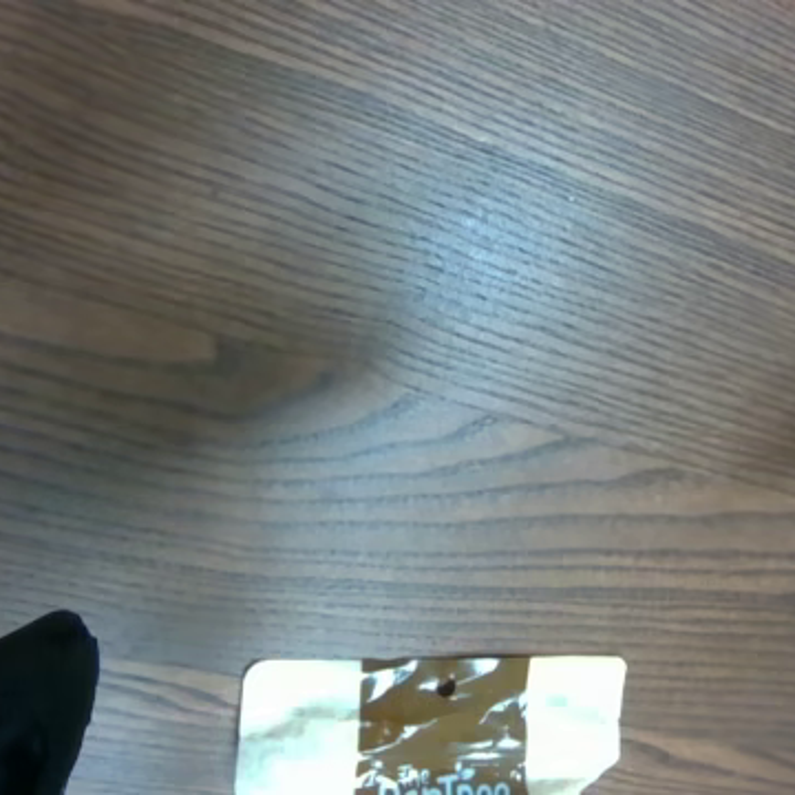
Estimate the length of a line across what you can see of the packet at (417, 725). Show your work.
True size ≈ 16.0 cm
Opposite edges: (241, 725), (617, 725)
Size in the image = 617 - 241 = 376 px
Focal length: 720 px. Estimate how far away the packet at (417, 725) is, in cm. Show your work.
Depth = focal length · true size / size in the image = 720 · 16.0 / 376 = 30.6 cm
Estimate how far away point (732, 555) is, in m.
0.312
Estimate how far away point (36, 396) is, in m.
0.230
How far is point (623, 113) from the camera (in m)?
0.255
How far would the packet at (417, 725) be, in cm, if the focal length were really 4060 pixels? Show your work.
Depth = focal length · true size / size in the image = 4060 · 16.0 / 376 = 172.8 cm
